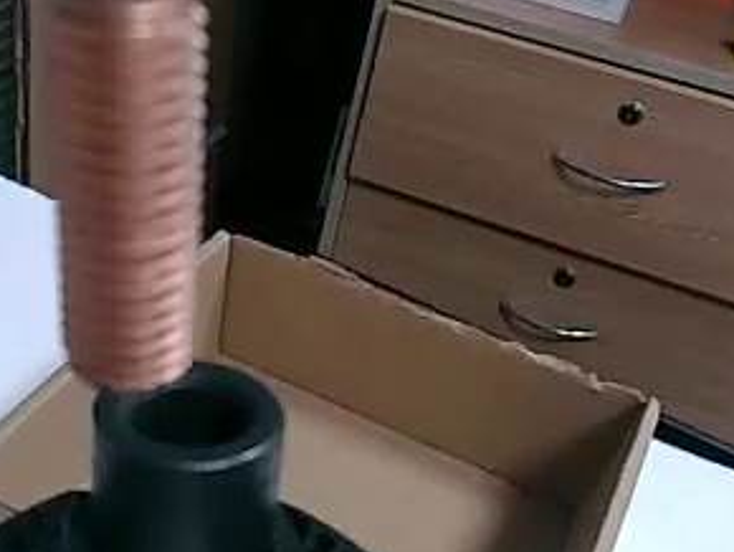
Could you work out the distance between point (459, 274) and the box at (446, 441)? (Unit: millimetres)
936 millimetres.

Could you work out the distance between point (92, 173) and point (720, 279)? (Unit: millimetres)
1210 millimetres.

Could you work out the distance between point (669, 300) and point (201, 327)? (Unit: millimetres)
930 millimetres.

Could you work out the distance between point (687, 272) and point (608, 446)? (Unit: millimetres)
891 millimetres.

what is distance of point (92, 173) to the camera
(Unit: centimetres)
7.4 centimetres.

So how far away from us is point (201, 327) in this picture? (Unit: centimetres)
40.7 centimetres.

